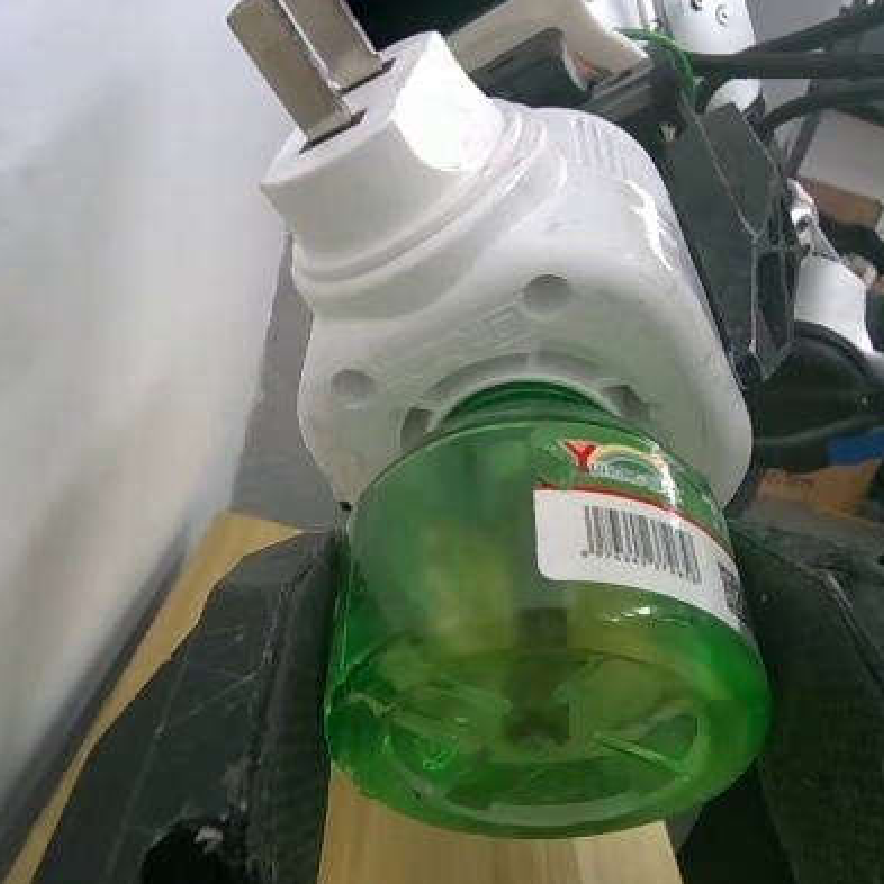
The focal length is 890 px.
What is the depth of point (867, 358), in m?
0.275
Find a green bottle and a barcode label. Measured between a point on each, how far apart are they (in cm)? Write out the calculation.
Green bottle: pixel (545, 673), depth ≈ 7.4 cm
Barcode label: pixel (597, 538), depth ≈ 7.5 cm
Offset in the image plane ≈ 1.2 cm
Depth offset = 7.5 − 7.4 = 0.1 cm
Distance = √(offset in the image plane² + depth offset²) = √(1.2² + 0.1²) = 1.2 cm
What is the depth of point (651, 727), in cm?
8.0
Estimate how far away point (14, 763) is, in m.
0.425
